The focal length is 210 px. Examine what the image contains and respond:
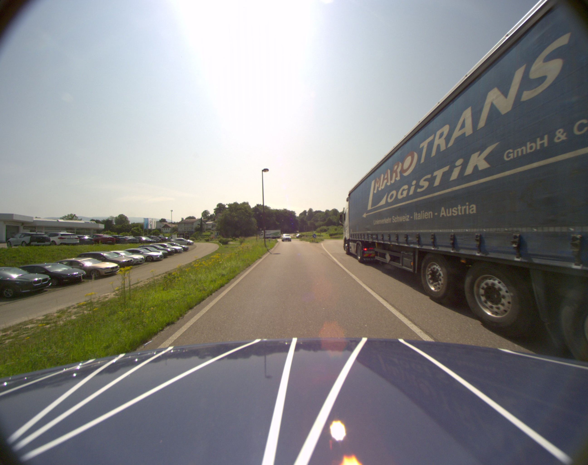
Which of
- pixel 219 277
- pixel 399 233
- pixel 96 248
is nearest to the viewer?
pixel 399 233

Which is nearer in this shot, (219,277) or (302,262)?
(219,277)

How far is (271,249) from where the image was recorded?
21181 millimetres

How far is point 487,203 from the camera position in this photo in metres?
2.92

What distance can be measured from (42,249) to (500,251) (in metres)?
31.8

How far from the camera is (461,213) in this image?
337 centimetres

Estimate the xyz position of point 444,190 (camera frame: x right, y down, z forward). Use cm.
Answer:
(275, -82, 380)

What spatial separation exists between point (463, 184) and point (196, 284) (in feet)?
23.1

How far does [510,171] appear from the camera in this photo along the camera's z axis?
2583 millimetres

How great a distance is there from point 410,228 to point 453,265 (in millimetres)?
1572

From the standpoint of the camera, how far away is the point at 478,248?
3.08 m

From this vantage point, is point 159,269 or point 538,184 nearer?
point 538,184

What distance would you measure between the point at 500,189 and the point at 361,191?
22.7ft

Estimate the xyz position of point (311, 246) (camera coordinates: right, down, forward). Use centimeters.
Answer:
(201, 135, 2483)

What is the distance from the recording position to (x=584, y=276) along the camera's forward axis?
1.90 metres

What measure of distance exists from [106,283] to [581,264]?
2169 centimetres

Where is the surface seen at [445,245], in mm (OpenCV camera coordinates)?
(2763, 198, 3797)

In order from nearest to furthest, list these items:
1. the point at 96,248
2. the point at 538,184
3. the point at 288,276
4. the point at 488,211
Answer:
the point at 538,184, the point at 488,211, the point at 288,276, the point at 96,248

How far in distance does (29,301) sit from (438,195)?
796 inches

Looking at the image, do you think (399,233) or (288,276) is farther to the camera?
(288,276)

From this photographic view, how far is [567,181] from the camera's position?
2.01 metres

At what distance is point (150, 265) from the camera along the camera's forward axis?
22321 millimetres

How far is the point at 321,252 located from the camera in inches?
670
